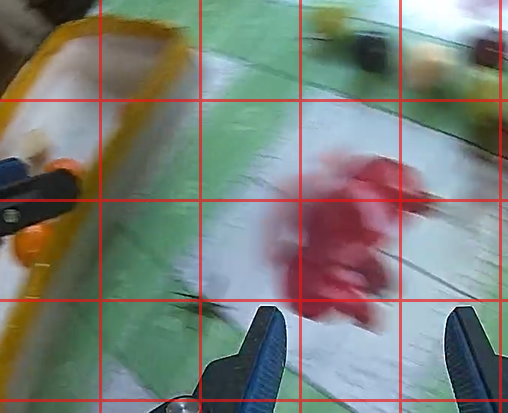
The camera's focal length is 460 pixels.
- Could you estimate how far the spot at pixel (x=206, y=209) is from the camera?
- 10.5 inches
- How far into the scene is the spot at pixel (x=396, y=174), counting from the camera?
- 8.7 inches
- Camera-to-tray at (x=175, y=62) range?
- 11.4 inches
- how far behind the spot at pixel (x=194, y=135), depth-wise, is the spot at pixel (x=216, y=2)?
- 2.0 inches
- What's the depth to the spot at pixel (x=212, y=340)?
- 9.0 inches
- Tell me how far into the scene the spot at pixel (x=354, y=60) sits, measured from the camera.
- 9.8 inches
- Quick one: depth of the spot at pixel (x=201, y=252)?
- 10.0 inches
